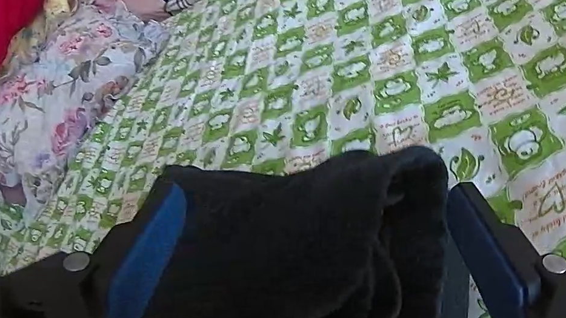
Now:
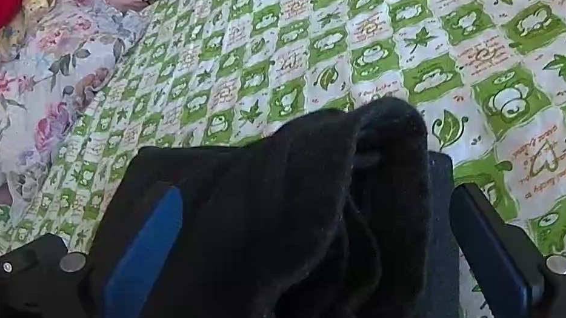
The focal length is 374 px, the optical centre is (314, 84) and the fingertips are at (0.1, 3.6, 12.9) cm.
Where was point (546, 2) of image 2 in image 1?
[564, 44]
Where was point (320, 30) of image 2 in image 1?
[343, 57]
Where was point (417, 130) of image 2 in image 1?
[439, 174]
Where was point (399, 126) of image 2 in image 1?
[423, 171]
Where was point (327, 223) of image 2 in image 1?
[358, 262]
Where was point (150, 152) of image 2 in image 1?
[176, 173]
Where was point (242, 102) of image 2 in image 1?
[265, 124]
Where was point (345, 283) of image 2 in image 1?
[370, 313]
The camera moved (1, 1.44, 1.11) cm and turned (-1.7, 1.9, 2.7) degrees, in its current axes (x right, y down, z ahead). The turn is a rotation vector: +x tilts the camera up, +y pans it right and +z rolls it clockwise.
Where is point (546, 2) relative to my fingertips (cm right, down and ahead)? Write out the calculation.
Same point in image 1: (564, 44)
Lens distortion: too large to triangulate
Depth: about 22.9 cm
Right of the camera: about 16.8 cm
Down from the camera: about -6.0 cm
Offset = (right, down, depth) - fingertips = (16.8, -6.0, 22.9) - (0.1, 3.6, 12.9) = (16.7, -9.6, 10.0) cm
Between the fingers? no
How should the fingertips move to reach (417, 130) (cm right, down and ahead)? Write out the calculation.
Same point in image 1: (439, 174)
Lens distortion: too large to triangulate
Depth: about 14.9 cm
Right of the camera = (x - centre x) * depth / focal length = (417 - 314) * 14.9 / 374 = 4.1 cm
Down from the camera = (y - centre y) * depth / focal length = (130 - 84) * 14.9 / 374 = 1.8 cm
Offset = (right, down, depth) - fingertips = (4.1, 1.8, 14.9) - (0.1, 3.6, 12.9) = (4.0, -1.8, 2.0) cm
Between the fingers? no
